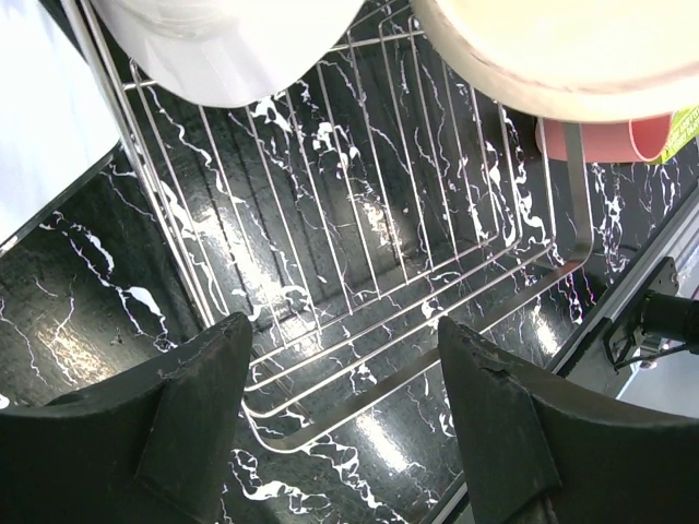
[request] At what distance from the camera does the spot at (348,74) appear? No need to be exact.
[reply] 343 mm.
[request] At what distance from the camera does the spot at (20,170) appear? No need to be exact.
[reply] 219 mm.
[request] At what distance from the camera does the spot at (433,242) appear? No need to be exact.
[reply] 410 mm.
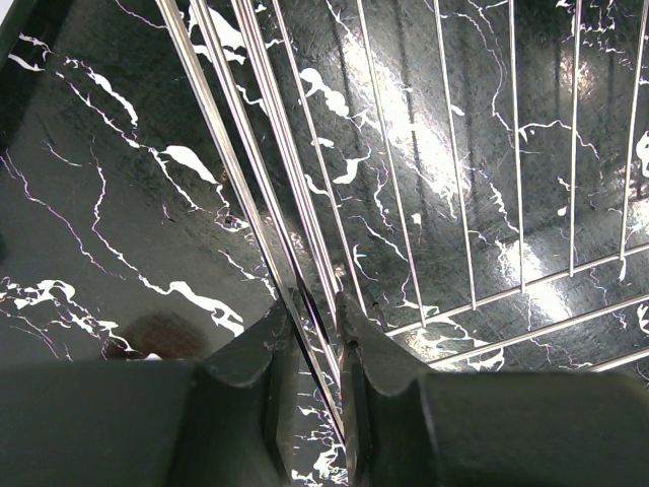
[request] At what distance from the camera does the spot at (428,127) appear? No need to be exact.
[reply] 199 mm.
[request] At what distance from the camera does the spot at (320,470) appear? No need to be exact.
[reply] 299 mm.
[request] At what distance from the camera does the spot at (379,298) appear? No need to be exact.
[reply] 239 mm.
